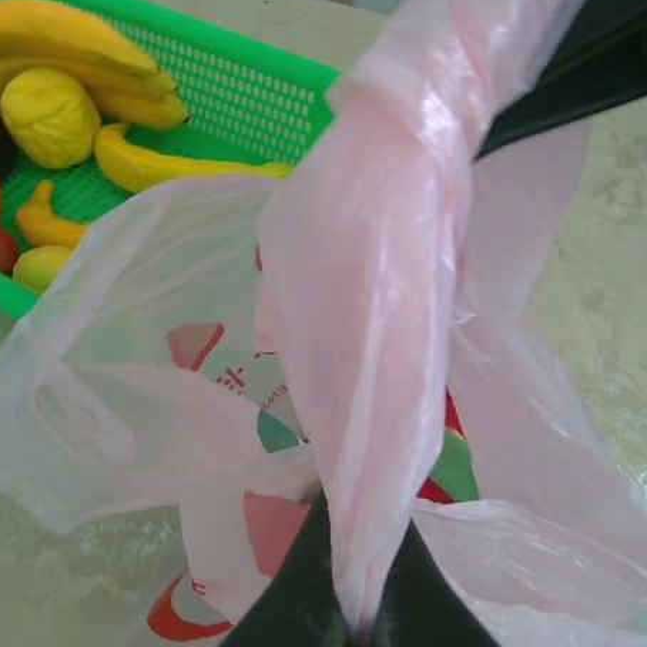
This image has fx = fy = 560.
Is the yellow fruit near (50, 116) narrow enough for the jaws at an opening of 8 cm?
Yes
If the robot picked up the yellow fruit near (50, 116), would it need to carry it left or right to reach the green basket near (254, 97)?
right
